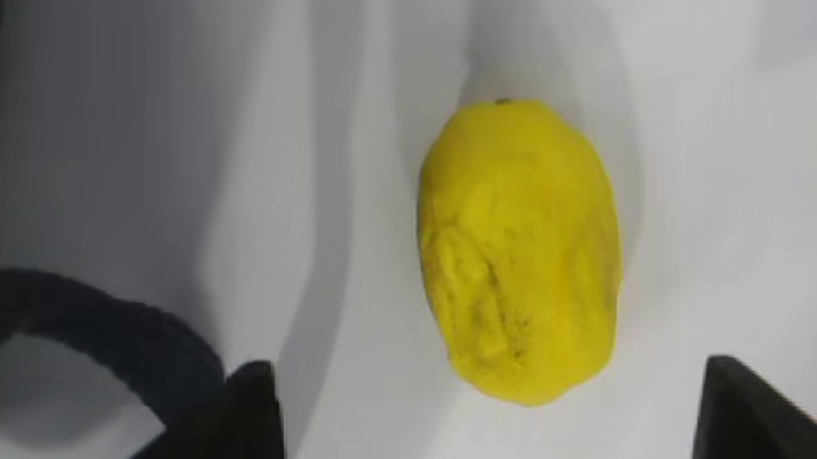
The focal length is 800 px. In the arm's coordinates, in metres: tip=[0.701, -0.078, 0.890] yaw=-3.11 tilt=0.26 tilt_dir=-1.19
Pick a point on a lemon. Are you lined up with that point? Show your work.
Lemon: pixel (520, 251)
Going straight down, the gripper lands at: (504, 311)
Error right in the picture ≈ 0.003 m
Error up in the picture ≈ 0.014 m
Picture right, in the arm's axes = (cos(yaw), sin(yaw)) = (cos(-3.11), sin(-3.11)) = (-1.000, -0.032)
Picture up, in the arm's axes = (-sin(yaw), cos(yaw)) = (0.032, -1.000)
Move = error right * picture right + error up * picture up = 0.003 * (-1.000, -0.032) + 0.014 * (0.032, -1.000) = (-0.003, -0.014) m
New position = tip + move = (0.701, -0.078) + (-0.003, -0.014) = (0.698, -0.092) m
Distance to move = sqrt((-0.003)^2 + (-0.014)^2) = 0.014 m
Lined up (within 0.02 m)? 0.014 < 0.02, so yes
